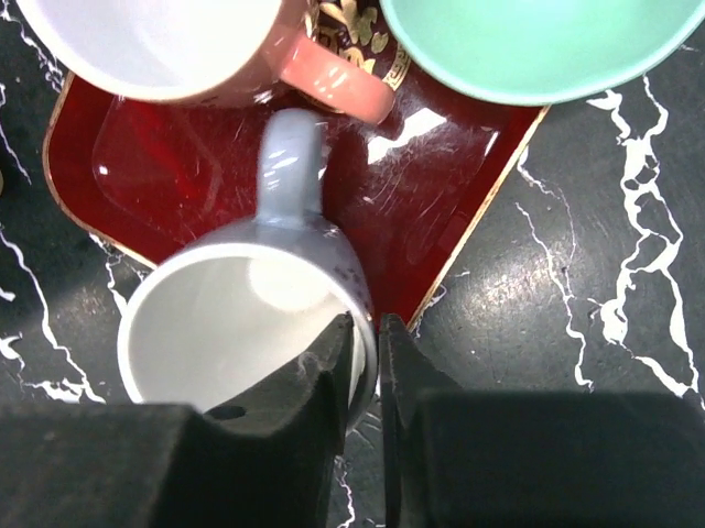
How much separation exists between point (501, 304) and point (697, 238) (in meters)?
0.088

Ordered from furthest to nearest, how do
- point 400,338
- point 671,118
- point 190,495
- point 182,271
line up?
point 671,118, point 182,271, point 400,338, point 190,495

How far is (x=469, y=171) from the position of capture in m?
0.197

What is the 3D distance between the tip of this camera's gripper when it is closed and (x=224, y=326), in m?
0.051

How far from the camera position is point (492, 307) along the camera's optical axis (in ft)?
0.693

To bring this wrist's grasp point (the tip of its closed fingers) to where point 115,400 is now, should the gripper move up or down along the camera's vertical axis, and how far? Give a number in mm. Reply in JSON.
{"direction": "down", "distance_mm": 50}

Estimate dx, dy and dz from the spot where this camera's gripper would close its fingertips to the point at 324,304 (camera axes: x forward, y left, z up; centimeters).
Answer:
(2.3, 1.3, 0.5)

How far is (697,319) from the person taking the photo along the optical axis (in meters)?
0.199

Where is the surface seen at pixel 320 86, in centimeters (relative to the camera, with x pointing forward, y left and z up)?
(13.3, 0.9, 4.9)

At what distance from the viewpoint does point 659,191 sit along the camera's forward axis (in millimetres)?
191

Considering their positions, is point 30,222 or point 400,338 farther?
point 30,222

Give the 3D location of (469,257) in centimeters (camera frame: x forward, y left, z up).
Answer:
(20.8, -5.2, 0.3)

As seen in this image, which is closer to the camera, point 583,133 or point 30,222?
point 583,133

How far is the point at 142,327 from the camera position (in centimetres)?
13.4

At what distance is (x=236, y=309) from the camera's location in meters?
0.172

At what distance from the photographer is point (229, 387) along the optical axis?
0.161m

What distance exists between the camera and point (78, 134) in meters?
0.209

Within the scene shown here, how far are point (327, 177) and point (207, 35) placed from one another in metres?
0.090

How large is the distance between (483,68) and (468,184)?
56 millimetres

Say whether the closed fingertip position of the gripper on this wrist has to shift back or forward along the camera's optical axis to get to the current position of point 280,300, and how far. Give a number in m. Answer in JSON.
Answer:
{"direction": "forward", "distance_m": 0.028}

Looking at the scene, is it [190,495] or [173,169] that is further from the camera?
[173,169]

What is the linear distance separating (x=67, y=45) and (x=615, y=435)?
140 mm

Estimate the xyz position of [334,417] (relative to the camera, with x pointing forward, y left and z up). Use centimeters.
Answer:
(9.3, 0.3, -3.0)

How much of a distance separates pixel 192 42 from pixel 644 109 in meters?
0.171

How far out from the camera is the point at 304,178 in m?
0.150

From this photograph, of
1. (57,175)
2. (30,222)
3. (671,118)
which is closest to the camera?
(671,118)

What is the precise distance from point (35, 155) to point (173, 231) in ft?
0.235
